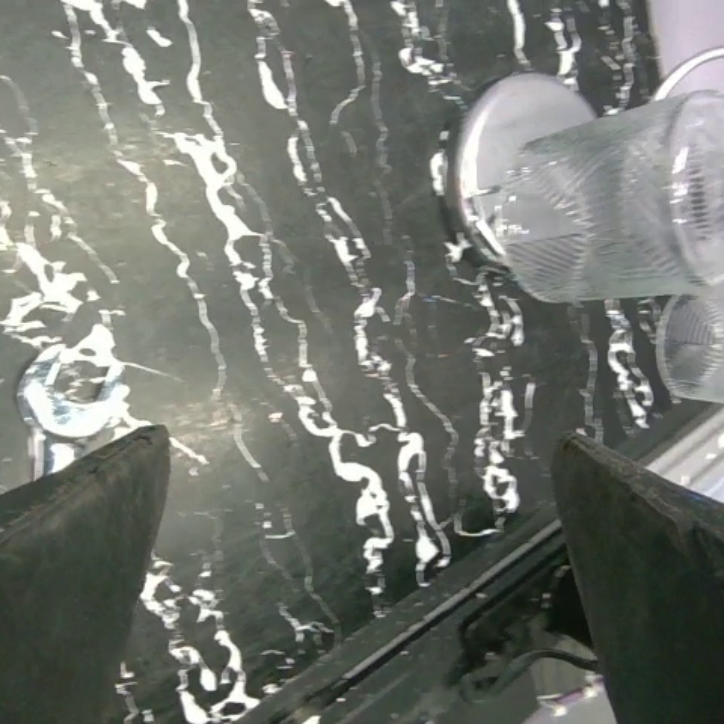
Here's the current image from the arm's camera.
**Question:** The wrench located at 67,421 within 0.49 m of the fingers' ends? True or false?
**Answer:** true

